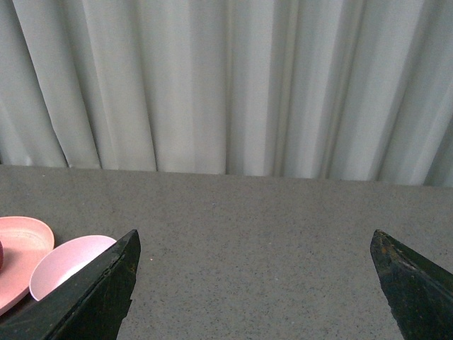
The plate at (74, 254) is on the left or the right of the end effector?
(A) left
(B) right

(A) left

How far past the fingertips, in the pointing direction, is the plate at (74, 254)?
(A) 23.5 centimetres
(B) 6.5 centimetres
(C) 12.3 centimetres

(A) 23.5 centimetres

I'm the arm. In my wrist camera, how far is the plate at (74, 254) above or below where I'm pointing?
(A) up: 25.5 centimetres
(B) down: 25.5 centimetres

(B) down: 25.5 centimetres

